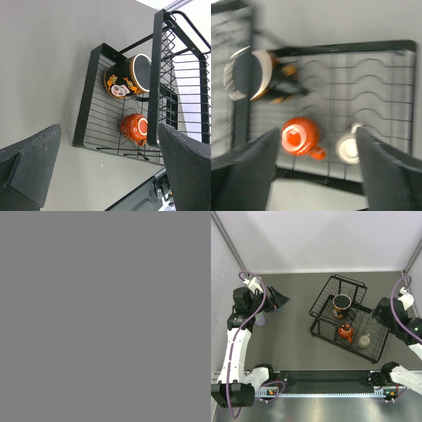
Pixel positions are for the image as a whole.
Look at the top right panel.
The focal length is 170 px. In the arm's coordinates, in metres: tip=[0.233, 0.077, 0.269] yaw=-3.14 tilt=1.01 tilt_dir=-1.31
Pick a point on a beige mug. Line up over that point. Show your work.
Beige mug: pixel (348, 149)
Going straight down, the gripper lands at: (361, 125)
Gap right in the picture ~ -0.013 m
Gap up in the picture ~ -0.044 m
Picture right, in the arm's axes = (cos(yaw), sin(yaw)) = (cos(-3.14), sin(-3.14)) = (-1.000, -0.002)
Picture up, in the arm's axes = (-sin(yaw), cos(yaw)) = (0.002, -1.000)
Move = gap right * picture right + gap up * picture up = -0.013 * (-1.000, -0.002) + (-0.044) * (0.002, -1.000) = (0.013, 0.044) m
New position = tip + move = (0.233, 0.077) + (0.013, 0.044) = (0.246, 0.121) m
Length of the move = sqrt(0.013**2 + 0.044**2) = 0.046 m
Already lined up (within 0.02 m)? 0.046 >= 0.02, so no
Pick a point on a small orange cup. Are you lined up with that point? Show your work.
Small orange cup: pixel (297, 136)
Going straight down, the gripper lands at: (361, 125)
Gap right in the picture ~ -0.115 m
Gap up in the picture ~ -0.023 m
Picture right, in the arm's axes = (cos(yaw), sin(yaw)) = (cos(-3.14), sin(-3.14)) = (-1.000, -0.002)
Picture up, in the arm's axes = (-sin(yaw), cos(yaw)) = (0.002, -1.000)
Move = gap right * picture right + gap up * picture up = -0.115 * (-1.000, -0.002) + (-0.023) * (0.002, -1.000) = (0.115, 0.023) m
New position = tip + move = (0.233, 0.077) + (0.115, 0.023) = (0.348, 0.100) m
Length of the move = sqrt(0.115**2 + 0.023**2) = 0.117 m
Lined up (within 0.02 m)? 0.117 >= 0.02, so no
